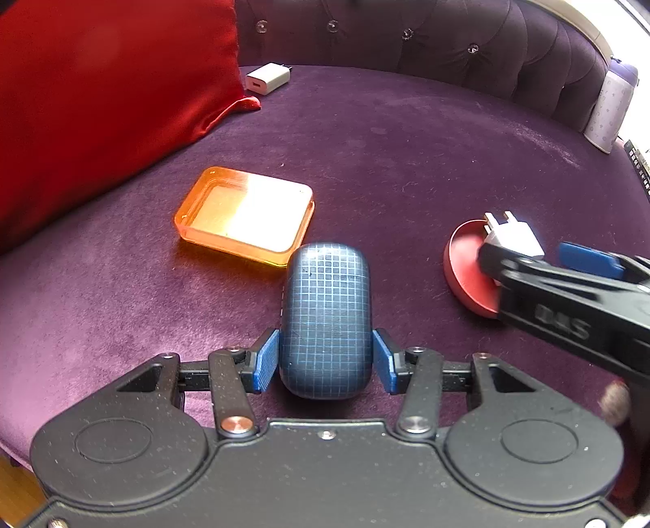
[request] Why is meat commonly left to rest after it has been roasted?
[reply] Resting allows the meat to retain more of its juices when it is carved.
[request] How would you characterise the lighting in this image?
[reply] Bright light from the upper right.
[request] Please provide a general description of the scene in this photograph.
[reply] A black gripper with blue pads is positioned around a dark blue case with a grid pattern on a purple upholstered seat. An orange translucent tray, a red round object, white plugs and a red cushion are also on the seat, and a second black gripper arm enters from the right. A pale bottle stands near the buttoned backrest.
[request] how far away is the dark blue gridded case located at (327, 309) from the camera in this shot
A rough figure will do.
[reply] Approx. 13 centimetres.
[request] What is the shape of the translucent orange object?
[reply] It is rectangular with rounded corners.
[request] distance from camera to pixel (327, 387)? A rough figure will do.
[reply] Approx. 12 centimetres.
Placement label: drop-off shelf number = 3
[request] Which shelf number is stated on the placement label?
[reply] The label states shelf number 3.
